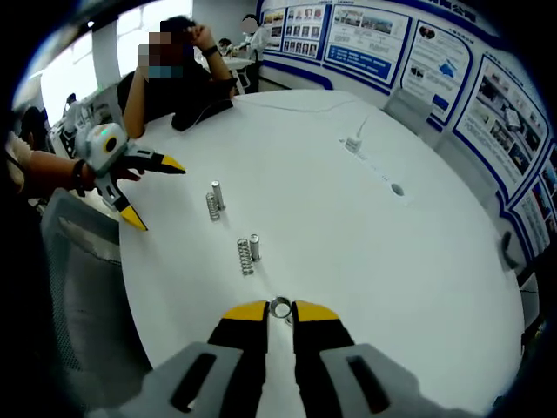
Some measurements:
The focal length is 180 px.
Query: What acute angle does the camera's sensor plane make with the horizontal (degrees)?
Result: 38
